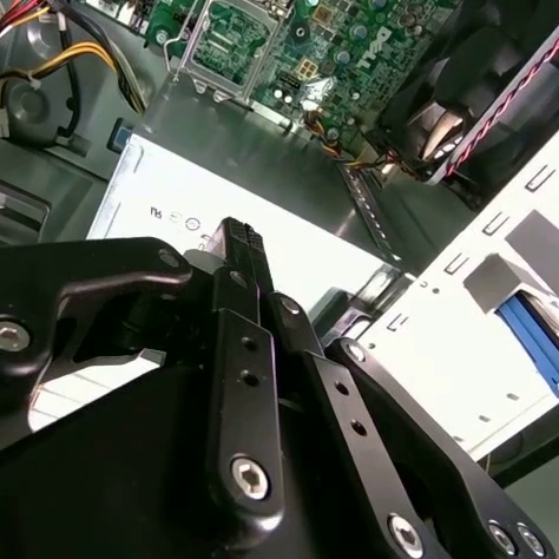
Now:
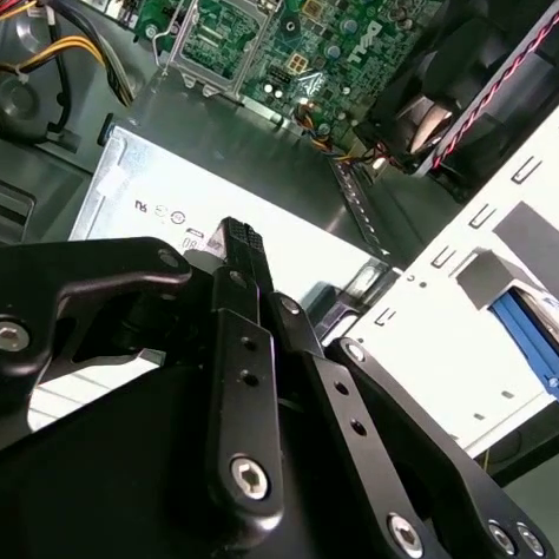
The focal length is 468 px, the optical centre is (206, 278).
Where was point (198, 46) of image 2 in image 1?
[208, 52]
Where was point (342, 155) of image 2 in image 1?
[352, 160]
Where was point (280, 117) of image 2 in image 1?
[288, 122]
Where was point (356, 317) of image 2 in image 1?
[369, 323]
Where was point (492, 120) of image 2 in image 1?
[506, 129]
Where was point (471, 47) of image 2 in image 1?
[483, 55]
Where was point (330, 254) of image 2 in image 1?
[339, 257]
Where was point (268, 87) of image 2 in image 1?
[278, 93]
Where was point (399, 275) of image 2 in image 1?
[412, 281]
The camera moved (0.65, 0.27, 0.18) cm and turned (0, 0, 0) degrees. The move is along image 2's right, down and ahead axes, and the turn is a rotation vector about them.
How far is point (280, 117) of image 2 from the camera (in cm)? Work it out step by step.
Same point in image 1: (288, 122)
Lens distortion: small
Corrected for the turn = (288, 122) rotated by (0, 0, 0) degrees = (288, 122)
Disparity in x = 288 − 280 = 8 px, too small to triangulate
Depth ≈ 32.0 cm
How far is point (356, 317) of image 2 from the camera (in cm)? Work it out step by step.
Same point in image 1: (369, 323)
Lens distortion: small
Corrected for the turn = (369, 323) rotated by (0, 0, 0) degrees = (369, 323)
Disparity in x = 369 − 356 = 13 px
Pixels from centre = 369 − 206 = 163 px
Depth = (focal length × move right − pixels from centre × move ahead) ÷ disparity = (468 × 0.65 − 163 × 0.18) ÷ 13 = (304.2 − 29.34) ÷ 13 = 274.86 ÷ 13 = 21.1 cm
